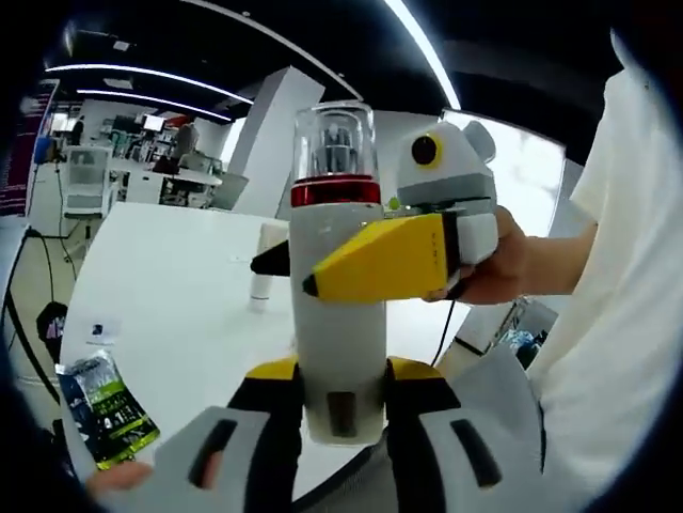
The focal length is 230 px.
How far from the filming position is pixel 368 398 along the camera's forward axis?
0.083m

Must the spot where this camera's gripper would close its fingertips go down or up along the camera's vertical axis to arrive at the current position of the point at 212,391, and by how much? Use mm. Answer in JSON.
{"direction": "down", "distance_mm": 131}

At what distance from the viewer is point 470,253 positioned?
0.089m

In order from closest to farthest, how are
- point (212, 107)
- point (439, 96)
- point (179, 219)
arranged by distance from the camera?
point (179, 219), point (439, 96), point (212, 107)

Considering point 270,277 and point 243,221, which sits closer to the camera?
point 270,277

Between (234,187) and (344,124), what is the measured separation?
7.581 ft

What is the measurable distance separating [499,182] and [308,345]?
276.7 centimetres

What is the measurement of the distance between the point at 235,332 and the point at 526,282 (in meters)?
0.431

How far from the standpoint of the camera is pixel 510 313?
1.810 metres

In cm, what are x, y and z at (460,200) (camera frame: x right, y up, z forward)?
(8.5, 4.2, 14.7)

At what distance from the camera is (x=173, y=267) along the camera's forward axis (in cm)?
44.0

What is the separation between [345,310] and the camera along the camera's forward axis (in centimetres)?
8.0

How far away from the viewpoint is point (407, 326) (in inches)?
24.79

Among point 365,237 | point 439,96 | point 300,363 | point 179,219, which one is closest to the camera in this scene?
point 365,237

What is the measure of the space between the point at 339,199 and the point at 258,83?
458.6 centimetres

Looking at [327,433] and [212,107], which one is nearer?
[327,433]

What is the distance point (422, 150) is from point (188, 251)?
2.143 ft

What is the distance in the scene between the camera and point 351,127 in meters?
0.083

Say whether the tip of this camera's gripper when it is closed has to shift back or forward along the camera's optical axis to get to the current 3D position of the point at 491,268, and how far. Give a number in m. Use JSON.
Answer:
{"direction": "forward", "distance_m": 0.040}

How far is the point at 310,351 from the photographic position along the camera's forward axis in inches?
3.29

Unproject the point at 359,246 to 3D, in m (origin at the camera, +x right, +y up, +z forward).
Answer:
(0.004, 0.003, 0.065)

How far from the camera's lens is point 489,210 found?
0.131 metres

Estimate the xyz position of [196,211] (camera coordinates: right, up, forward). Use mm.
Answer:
(-739, 229, 930)

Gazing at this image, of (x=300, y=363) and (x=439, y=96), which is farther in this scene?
(x=439, y=96)

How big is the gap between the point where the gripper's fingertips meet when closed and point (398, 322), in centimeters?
55.5

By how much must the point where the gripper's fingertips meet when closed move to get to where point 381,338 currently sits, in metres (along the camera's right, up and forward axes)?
(0.017, 0.017, -0.036)

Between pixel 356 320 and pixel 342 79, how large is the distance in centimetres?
348.4
